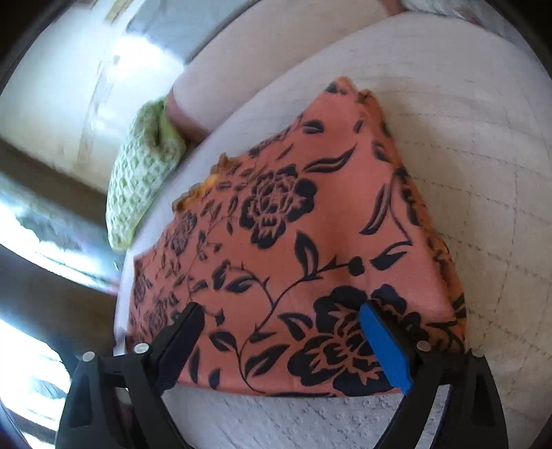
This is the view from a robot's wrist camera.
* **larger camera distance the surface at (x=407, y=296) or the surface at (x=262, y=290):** the surface at (x=262, y=290)
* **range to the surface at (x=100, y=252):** 93 cm
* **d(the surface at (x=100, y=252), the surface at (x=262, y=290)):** 132 cm
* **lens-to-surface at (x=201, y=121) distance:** 53 cm
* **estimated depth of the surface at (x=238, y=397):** 14 cm
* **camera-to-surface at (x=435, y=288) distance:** 7 cm
